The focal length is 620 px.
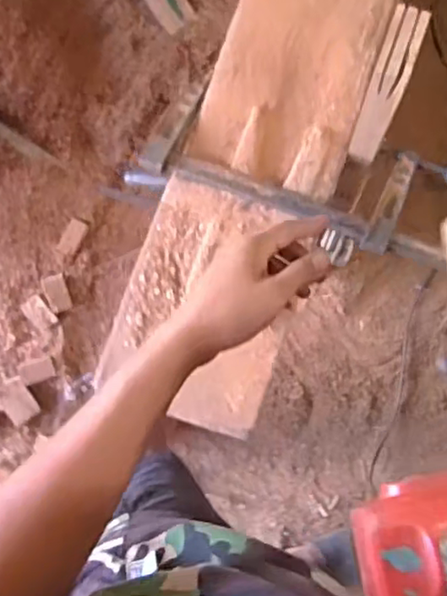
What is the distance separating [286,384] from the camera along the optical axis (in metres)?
1.378

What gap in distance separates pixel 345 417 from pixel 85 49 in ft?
3.149

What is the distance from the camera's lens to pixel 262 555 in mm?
515

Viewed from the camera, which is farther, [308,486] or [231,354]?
[308,486]

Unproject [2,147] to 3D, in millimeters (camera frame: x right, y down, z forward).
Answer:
(-412, -288, 1263)

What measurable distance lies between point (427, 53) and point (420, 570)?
4.576 ft

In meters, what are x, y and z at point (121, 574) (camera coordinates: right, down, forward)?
(-0.082, 0.232, 0.536)

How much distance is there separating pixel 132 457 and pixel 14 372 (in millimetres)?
1014

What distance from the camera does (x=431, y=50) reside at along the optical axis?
144.4 cm

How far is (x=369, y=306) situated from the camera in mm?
1366

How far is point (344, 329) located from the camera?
53.93 inches

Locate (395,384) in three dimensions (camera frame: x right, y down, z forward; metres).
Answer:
(0.392, 0.196, 1.364)

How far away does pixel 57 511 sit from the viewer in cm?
42.3

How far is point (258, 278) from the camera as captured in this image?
47.9 centimetres

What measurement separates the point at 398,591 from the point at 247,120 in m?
0.603

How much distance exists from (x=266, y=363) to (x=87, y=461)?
36.2 centimetres

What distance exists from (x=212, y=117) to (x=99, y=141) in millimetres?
616

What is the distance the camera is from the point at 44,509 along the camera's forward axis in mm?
417

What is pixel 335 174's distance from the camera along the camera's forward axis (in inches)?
30.57
